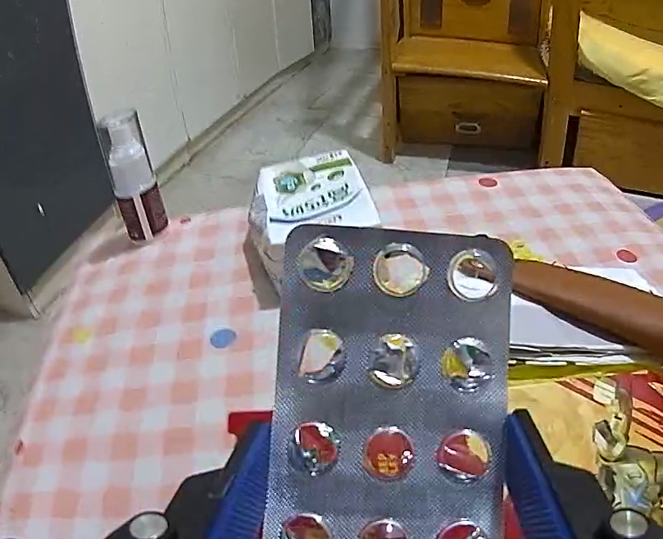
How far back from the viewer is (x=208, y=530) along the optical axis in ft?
0.250

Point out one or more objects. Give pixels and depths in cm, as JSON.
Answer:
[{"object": "empty silver blister pack", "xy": [393, 410], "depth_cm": 11.2}]

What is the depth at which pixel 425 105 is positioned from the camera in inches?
53.68

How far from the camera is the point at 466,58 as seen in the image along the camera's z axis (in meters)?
1.280

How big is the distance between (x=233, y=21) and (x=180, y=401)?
66.50 inches

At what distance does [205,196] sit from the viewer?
134.5 centimetres

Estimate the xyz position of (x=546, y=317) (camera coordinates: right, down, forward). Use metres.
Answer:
(0.089, 0.019, 0.197)

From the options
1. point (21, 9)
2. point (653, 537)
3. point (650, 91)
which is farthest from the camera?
point (650, 91)

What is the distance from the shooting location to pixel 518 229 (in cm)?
33.2

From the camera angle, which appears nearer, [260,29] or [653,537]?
[653,537]

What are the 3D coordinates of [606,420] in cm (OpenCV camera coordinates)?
(9.6, 5.2, 15.3)

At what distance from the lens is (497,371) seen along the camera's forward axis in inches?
4.40

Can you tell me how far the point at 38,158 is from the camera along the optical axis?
940 mm

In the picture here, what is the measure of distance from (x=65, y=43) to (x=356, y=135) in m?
0.940

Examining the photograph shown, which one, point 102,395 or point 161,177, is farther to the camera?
point 161,177

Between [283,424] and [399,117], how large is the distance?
54.82 inches

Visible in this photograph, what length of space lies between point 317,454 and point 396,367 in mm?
27

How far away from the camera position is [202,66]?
150.6 centimetres
